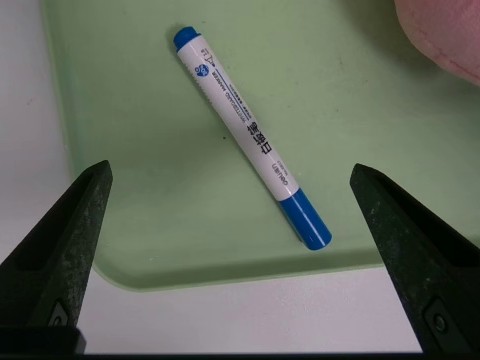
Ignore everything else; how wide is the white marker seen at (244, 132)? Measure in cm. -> 1.4 centimetres
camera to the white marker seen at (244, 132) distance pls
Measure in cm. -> 17.5 centimetres
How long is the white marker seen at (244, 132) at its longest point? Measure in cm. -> 14.6 centimetres
